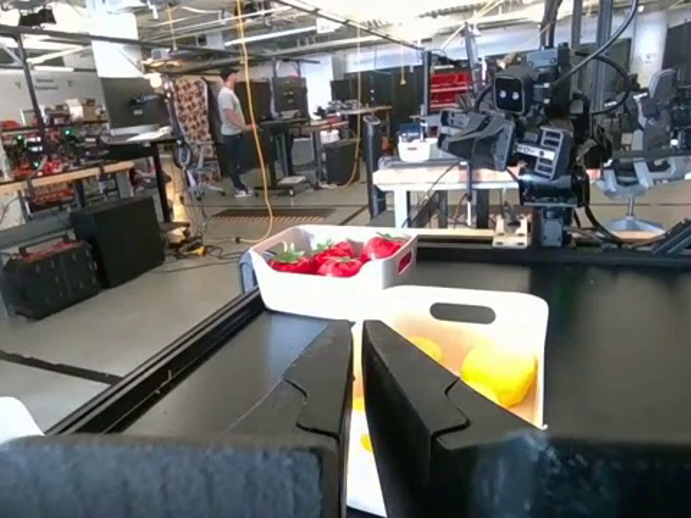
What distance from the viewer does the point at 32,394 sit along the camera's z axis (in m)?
2.033

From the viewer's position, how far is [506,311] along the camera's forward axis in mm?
400

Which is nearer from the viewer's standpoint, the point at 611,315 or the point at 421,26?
the point at 611,315

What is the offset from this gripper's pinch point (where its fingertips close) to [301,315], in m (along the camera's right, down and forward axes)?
(-0.059, 0.052, 0.475)

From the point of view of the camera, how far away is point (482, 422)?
0.062 m

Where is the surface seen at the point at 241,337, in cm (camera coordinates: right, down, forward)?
(-12.3, 9.2, 54.2)

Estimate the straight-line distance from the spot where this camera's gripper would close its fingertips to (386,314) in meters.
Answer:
0.320

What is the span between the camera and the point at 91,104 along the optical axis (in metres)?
4.271

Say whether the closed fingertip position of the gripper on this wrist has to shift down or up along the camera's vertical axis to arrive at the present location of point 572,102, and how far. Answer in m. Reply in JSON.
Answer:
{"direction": "up", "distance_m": 0.222}

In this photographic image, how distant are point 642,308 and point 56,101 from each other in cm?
496.0

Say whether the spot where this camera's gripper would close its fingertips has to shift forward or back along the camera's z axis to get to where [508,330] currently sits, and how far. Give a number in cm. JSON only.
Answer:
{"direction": "forward", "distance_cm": 29.4}

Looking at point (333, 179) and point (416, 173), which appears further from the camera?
point (333, 179)

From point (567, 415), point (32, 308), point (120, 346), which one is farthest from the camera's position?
point (32, 308)

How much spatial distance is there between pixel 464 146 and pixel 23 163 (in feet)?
13.342

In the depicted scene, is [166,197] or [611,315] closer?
[611,315]

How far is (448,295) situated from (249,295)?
0.979ft

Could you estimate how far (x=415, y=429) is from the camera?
0.066 meters

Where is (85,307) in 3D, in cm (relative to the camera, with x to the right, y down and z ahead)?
(-175.6, 32.6, 303.2)

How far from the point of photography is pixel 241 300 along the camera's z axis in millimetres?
604

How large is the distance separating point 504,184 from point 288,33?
3672mm

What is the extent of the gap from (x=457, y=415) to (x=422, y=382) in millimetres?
11

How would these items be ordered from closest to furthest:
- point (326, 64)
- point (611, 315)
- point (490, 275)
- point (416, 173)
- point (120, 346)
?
point (611, 315) → point (490, 275) → point (416, 173) → point (120, 346) → point (326, 64)

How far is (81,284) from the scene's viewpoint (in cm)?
315.4

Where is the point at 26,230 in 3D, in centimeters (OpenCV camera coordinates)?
(-225.1, -19.8, 313.7)

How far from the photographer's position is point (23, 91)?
389.8 centimetres

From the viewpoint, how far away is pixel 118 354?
7.723 ft

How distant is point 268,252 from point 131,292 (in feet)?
9.800
